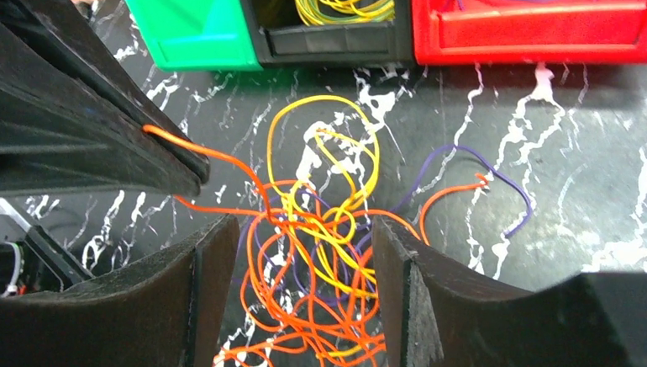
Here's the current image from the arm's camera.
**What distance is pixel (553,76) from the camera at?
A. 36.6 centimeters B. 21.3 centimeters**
B

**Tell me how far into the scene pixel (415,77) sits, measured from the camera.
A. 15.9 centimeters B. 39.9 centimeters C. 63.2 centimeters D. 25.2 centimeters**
D

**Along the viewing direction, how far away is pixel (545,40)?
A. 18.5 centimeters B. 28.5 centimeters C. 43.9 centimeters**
A

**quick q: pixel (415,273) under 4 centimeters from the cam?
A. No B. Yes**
A

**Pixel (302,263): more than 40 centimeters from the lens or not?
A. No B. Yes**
A

